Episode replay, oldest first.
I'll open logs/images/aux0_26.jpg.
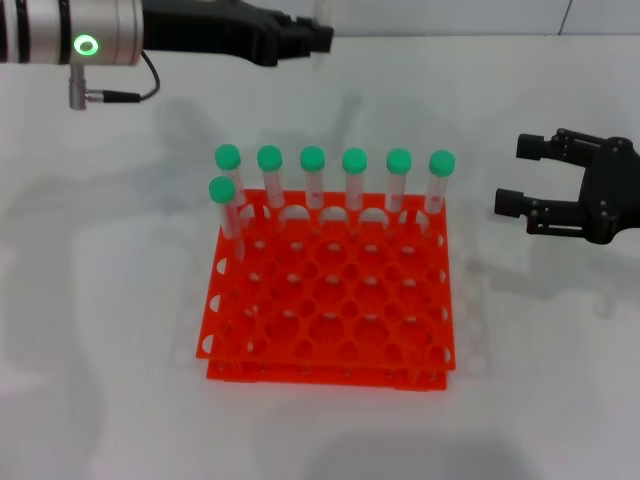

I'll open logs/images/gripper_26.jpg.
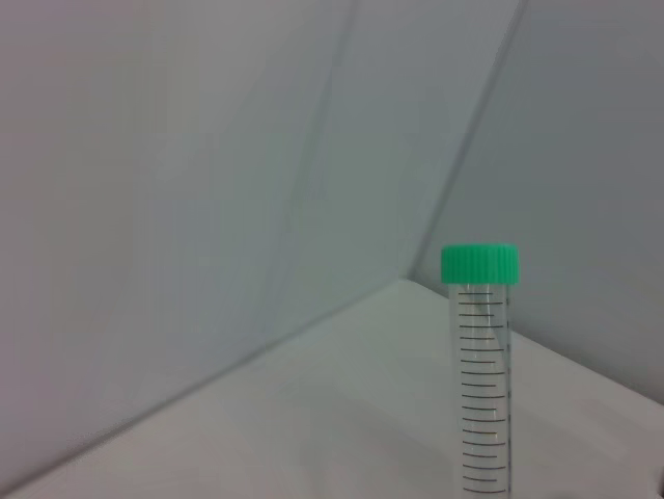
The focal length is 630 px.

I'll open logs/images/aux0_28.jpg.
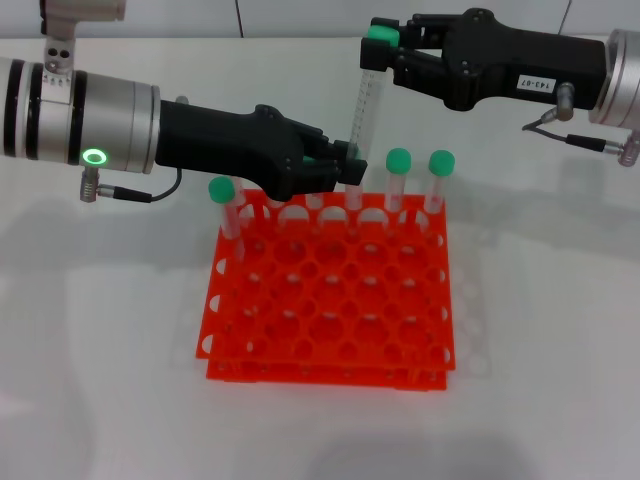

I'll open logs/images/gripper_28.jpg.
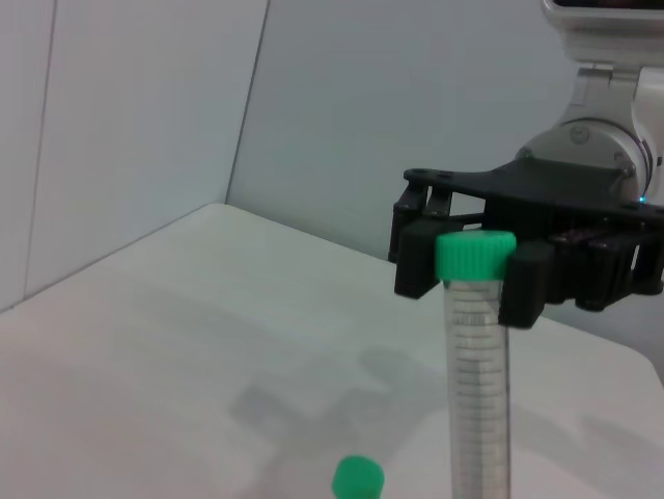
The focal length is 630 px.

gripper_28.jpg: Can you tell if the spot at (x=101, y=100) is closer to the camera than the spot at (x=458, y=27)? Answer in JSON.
{"estimate": true}
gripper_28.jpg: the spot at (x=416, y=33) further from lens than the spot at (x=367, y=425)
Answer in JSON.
{"estimate": true}
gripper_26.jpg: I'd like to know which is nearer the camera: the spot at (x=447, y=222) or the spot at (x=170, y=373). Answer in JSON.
{"estimate": "spot at (x=170, y=373)"}
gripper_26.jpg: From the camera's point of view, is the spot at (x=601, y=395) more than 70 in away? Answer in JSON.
{"estimate": false}
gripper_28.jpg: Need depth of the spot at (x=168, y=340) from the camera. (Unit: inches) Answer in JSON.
{"estimate_in": 20}
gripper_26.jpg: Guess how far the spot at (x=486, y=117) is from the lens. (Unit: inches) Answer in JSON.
{"estimate_in": 32}
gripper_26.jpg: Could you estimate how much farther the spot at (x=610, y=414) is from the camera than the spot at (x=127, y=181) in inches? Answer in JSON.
{"estimate_in": 14}
